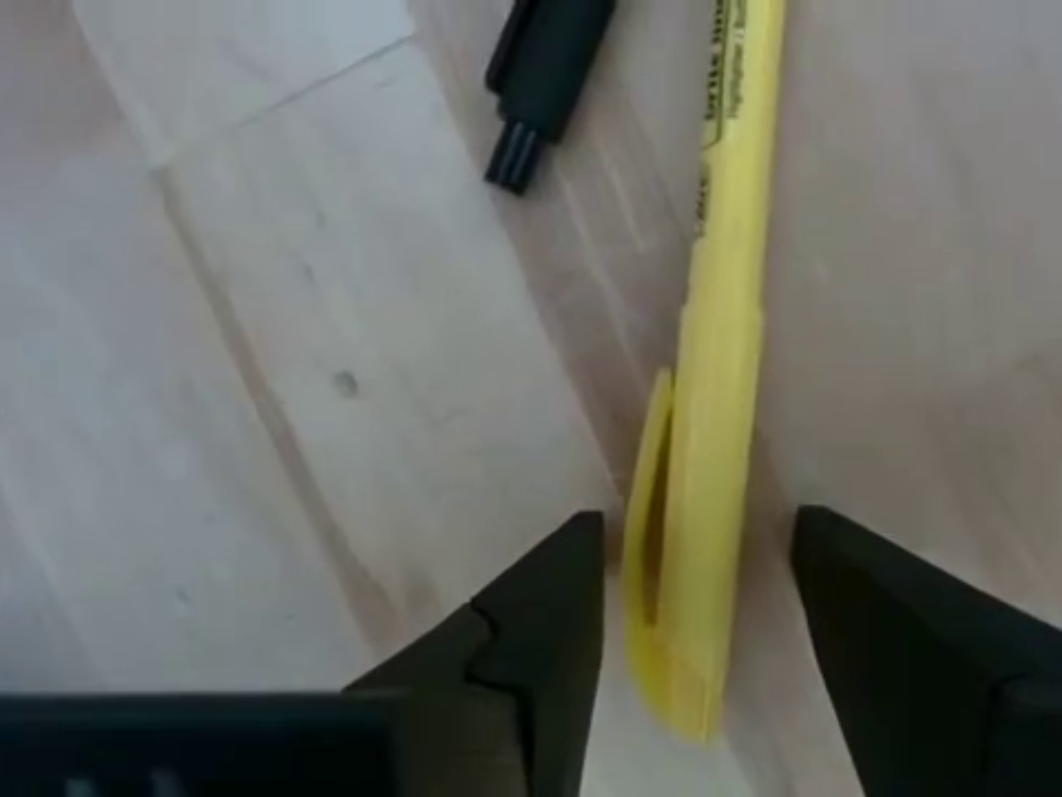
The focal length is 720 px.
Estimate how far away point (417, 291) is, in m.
0.09
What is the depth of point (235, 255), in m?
0.09
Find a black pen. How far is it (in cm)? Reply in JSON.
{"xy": [547, 80], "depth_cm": 8.4}
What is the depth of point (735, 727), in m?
0.10
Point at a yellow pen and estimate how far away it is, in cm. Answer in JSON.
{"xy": [724, 333], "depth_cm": 8.3}
